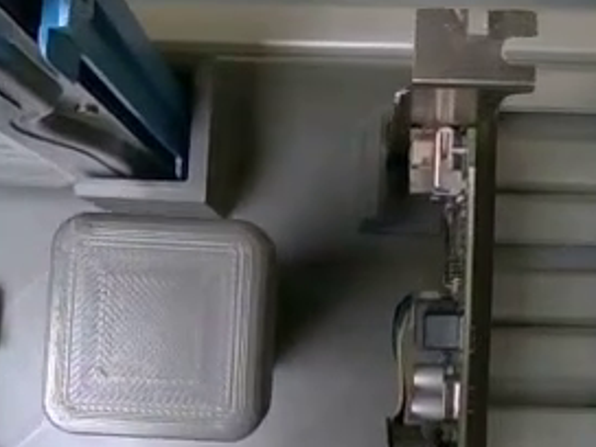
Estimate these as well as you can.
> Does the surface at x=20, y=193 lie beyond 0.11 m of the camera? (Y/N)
Y
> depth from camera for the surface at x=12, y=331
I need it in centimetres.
Looks like 25 cm.
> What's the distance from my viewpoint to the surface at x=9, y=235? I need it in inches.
Estimated at 10 in.
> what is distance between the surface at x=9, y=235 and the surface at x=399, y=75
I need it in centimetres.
Around 12 cm, point to point.
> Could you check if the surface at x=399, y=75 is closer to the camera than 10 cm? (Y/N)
N
